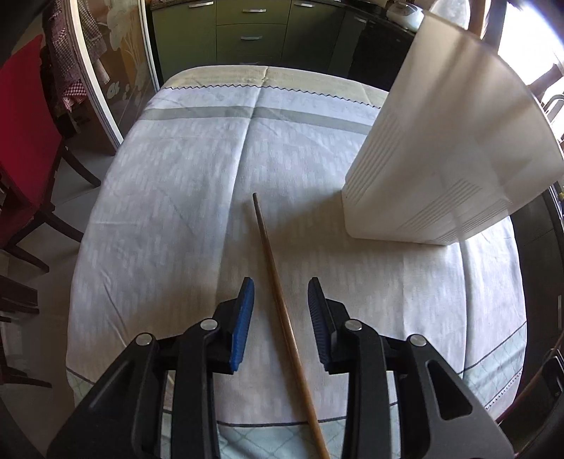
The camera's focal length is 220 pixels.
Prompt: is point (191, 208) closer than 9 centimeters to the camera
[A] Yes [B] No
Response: [B]

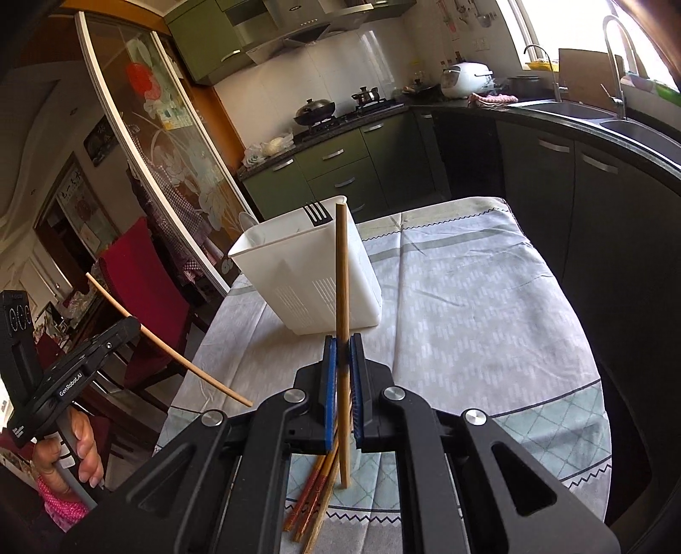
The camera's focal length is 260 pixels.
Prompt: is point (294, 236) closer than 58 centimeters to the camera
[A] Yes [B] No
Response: [A]

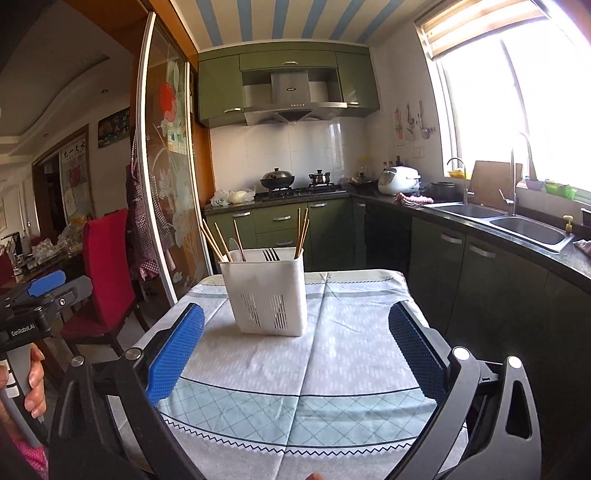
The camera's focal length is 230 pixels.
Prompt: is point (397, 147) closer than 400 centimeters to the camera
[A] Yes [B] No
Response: [A]

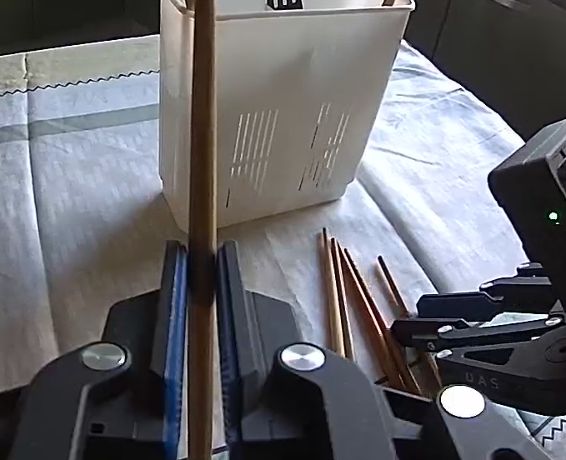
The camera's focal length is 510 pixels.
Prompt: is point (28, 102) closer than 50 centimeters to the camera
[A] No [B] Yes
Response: [B]

